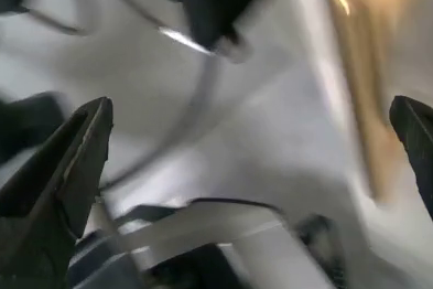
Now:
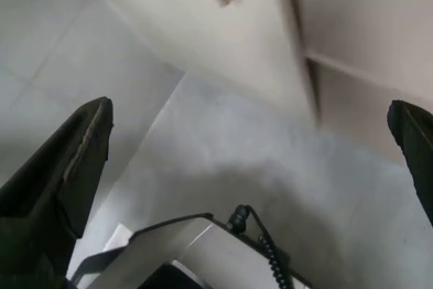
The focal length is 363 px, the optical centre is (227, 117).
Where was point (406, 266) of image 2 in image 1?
out of view
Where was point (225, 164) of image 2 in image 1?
[308, 168]
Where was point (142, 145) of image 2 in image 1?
[229, 119]
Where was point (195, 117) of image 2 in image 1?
[293, 109]
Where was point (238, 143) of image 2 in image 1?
[330, 151]
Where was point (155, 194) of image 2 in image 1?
[225, 173]
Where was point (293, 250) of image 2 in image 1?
out of view
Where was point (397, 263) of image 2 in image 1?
out of view
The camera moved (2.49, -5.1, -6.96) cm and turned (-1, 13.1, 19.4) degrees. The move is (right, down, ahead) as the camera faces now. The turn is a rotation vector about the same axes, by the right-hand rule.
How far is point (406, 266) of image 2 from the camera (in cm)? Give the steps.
Match in image 1: out of view, so can't triangulate
Estimated depth ≈ 66.7 cm
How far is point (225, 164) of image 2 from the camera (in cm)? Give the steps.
Match in image 1: (308, 168)
Lens distortion: small
With the camera's turn undone = (308, 168) rotated by (1, -13.1, -19.4) degrees = (236, 145)
Parallax in y = 145 − 164 = -19 px
Pixels from centre = 145 − 117 = 28 px
Depth = (focal length × move down − pixels from centre × move ahead) / parallax = (363 × (-5.1) − 28 × (-6.96)) / (-19) = (-1851.3 − (-194.88)) / (-19) = -1656.42 / (-19) = 87.2 cm
